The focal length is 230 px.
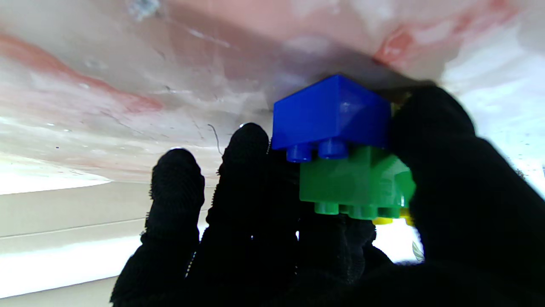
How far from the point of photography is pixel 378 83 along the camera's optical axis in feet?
0.25

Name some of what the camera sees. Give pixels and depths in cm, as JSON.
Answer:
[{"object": "green brick", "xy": [353, 181], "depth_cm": 8.0}]

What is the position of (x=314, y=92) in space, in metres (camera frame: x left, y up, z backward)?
(-0.016, 0.019, -0.075)

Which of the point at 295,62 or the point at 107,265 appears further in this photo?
the point at 107,265

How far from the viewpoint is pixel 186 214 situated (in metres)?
0.10

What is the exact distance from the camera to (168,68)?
74 millimetres

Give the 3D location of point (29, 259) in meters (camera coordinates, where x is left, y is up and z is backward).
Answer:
(0.323, -0.146, -0.312)

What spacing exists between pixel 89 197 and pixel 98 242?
0.235ft

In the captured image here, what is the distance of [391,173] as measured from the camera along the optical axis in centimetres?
8.2

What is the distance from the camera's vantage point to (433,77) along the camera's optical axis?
7.4 cm

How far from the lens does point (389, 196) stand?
0.08 meters

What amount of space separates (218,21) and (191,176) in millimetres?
62

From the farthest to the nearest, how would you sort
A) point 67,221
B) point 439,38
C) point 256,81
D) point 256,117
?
1. point 67,221
2. point 256,117
3. point 256,81
4. point 439,38

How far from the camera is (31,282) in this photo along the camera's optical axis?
0.31 metres

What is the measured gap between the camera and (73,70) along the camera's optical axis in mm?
75

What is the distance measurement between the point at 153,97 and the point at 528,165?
309mm

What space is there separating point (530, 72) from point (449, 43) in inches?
1.46

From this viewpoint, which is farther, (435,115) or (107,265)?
(107,265)
